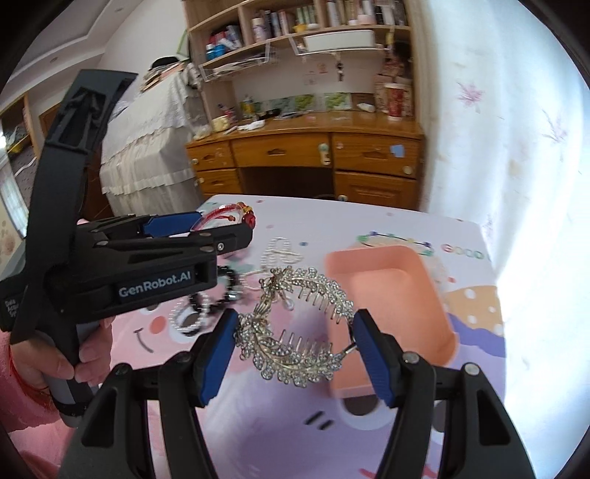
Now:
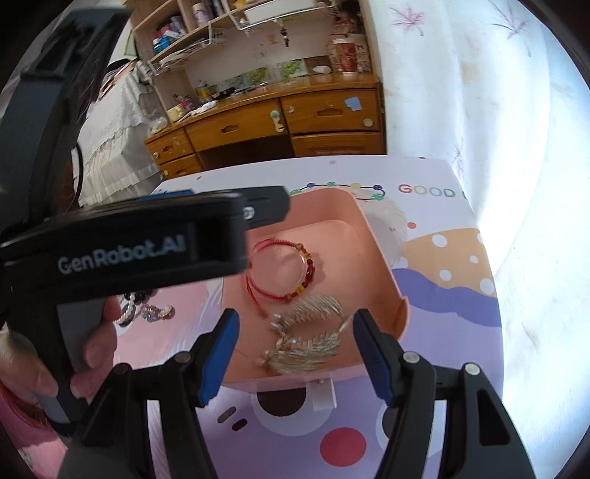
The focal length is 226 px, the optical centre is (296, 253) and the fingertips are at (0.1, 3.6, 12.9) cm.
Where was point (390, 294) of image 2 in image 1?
[441, 331]
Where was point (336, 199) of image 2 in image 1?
[400, 253]
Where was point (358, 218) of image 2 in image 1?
[420, 273]
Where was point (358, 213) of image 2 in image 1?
[421, 269]
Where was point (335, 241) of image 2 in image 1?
[396, 286]
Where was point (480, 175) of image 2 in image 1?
[505, 246]
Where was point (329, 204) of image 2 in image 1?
[393, 256]
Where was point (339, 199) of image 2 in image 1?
[402, 254]
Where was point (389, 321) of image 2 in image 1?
[435, 349]
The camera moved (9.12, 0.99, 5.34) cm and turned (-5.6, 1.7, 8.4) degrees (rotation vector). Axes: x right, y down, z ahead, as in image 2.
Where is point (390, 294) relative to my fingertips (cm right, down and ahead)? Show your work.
Match in image 1: (441, 331)
Lens distortion: too large to triangulate
Depth ≈ 14.9 cm
Right of the camera ≈ 6.7 cm
Down from the camera ≈ 2.9 cm
Offset = (right, down, depth) − fingertips = (6.7, 2.9, 14.9) − (0.1, 3.6, 12.9) = (6.6, -0.7, 2.0) cm
Would closing now pinch that exact spot? no
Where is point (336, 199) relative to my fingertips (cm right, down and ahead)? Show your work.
Match in image 1: (400, 253)
Lens distortion: too large to triangulate
Depth ≈ 23.0 cm
Right of the camera ≈ 4.2 cm
Down from the camera ≈ -5.8 cm
Offset = (right, down, depth) − fingertips = (4.2, -5.8, 23.0) − (0.1, 3.6, 12.9) = (4.1, -9.4, 10.1) cm
Would closing now pinch that exact spot? no
